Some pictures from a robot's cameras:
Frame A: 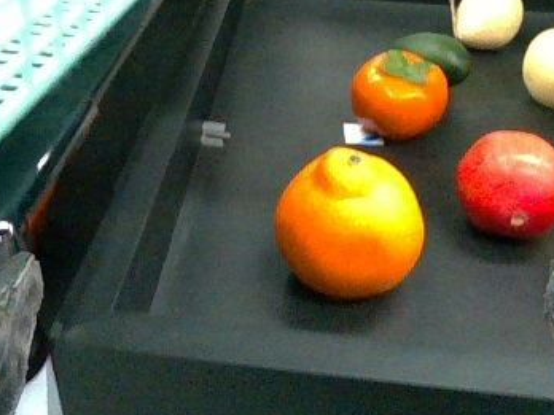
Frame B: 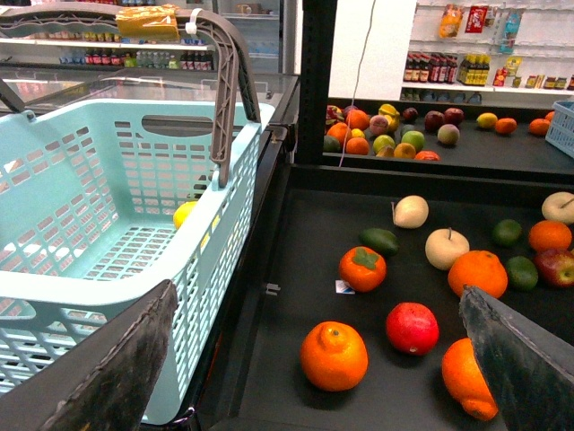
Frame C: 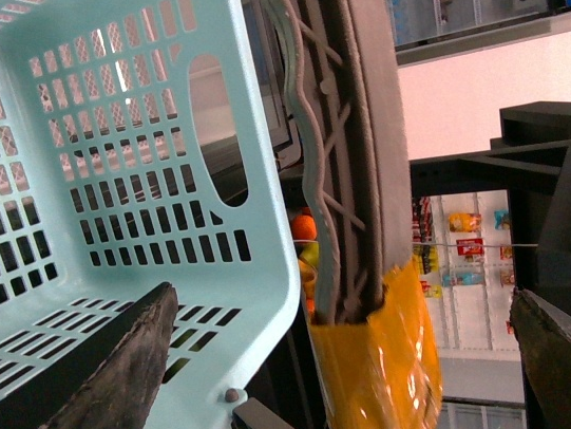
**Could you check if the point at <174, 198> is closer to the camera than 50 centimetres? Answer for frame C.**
yep

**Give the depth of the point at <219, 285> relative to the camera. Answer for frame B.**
36.4 centimetres, roughly.

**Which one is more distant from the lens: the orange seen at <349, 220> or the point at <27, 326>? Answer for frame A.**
The orange seen at <349, 220> sits farther back.

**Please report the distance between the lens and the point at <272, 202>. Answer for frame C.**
Close to 30.5 centimetres.

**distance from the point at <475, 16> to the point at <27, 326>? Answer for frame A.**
Approximately 77.1 centimetres.

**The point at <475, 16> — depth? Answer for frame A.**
Its depth is about 76.9 centimetres.

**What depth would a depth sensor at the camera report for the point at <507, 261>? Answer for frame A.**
Depth: 46.8 centimetres.

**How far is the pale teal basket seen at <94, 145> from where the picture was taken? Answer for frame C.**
About 33.2 centimetres from the camera.

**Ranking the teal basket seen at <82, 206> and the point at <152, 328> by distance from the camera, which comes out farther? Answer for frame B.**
The teal basket seen at <82, 206> is the more distant one.

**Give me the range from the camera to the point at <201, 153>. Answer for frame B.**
Looks like 50.1 centimetres.

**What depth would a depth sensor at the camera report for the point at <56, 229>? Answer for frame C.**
The camera is 35.0 centimetres from the point at <56, 229>.

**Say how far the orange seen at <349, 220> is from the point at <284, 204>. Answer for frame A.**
~5.1 centimetres

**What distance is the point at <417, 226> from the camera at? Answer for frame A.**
41.8 centimetres, roughly.

